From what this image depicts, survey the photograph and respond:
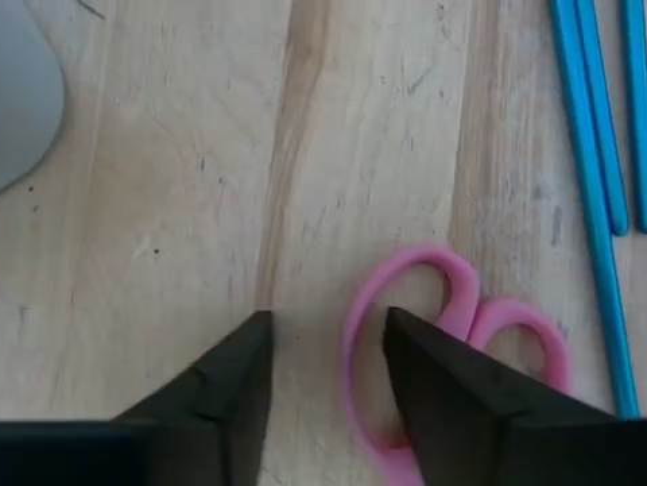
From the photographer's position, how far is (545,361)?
10.9cm

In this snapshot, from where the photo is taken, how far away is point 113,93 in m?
0.097

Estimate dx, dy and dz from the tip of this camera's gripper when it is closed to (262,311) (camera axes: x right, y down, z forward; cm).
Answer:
(-1.5, -0.4, -0.6)

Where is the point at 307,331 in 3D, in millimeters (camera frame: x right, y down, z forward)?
(-4, 21, 103)

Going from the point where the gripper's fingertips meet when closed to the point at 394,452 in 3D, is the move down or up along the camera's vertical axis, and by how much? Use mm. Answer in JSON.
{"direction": "down", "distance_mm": 29}

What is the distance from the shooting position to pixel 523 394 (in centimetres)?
6.6

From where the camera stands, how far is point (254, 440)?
3.05 inches

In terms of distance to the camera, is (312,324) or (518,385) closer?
(518,385)

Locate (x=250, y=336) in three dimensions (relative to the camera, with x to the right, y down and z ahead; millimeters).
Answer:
(-15, 19, 87)

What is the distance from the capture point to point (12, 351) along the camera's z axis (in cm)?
9.7

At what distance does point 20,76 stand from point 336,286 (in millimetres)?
87

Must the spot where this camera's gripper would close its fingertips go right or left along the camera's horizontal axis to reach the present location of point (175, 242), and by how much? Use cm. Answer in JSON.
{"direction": "left", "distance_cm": 3.5}

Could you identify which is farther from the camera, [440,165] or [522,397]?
[440,165]

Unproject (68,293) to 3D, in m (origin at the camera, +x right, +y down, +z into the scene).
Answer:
(-0.060, 0.012, 0.098)

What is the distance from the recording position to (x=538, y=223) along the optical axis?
0.106 m

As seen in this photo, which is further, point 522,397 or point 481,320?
point 481,320

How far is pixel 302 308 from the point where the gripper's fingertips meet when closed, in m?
0.010

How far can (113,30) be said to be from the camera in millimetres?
96

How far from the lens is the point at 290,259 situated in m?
0.102

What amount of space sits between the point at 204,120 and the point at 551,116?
8.2 cm

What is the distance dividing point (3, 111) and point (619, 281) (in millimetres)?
146

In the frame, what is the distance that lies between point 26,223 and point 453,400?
0.099m

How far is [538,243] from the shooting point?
0.105 metres

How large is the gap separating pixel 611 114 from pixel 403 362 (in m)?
0.077
